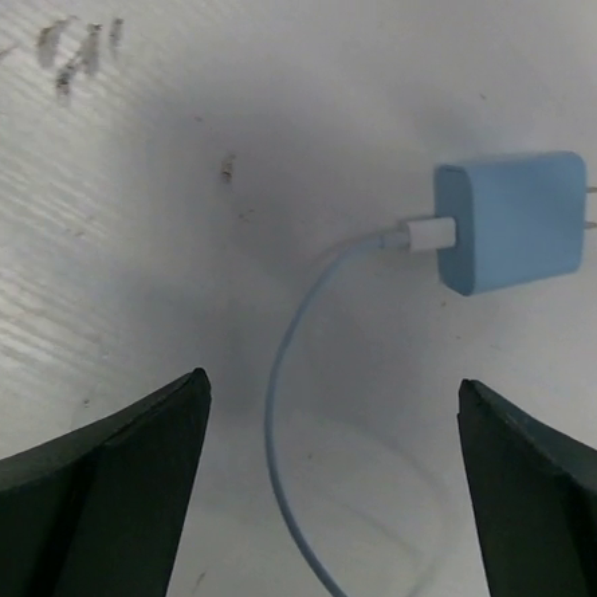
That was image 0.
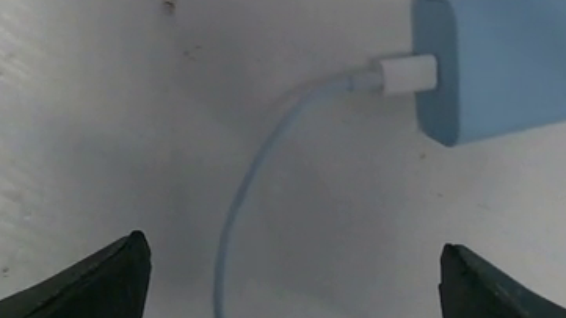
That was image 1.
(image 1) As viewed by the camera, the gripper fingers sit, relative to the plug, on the left.
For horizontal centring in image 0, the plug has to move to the left.
